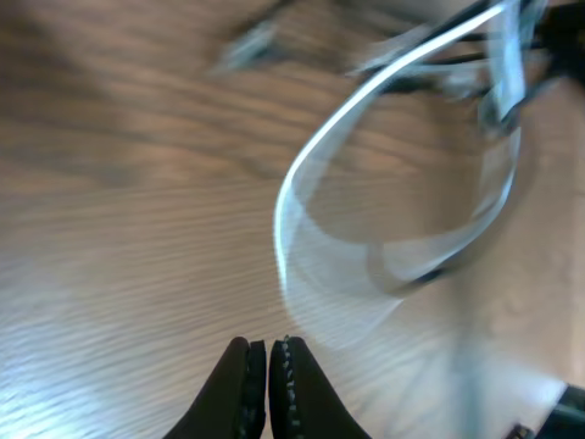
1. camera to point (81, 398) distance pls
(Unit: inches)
~6.5 in
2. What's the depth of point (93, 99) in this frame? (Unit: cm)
~16.5 cm
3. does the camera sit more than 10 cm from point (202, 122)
yes
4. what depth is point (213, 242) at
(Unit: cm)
~21.3 cm
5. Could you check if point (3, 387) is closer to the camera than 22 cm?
yes
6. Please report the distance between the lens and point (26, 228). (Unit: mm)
~149 mm
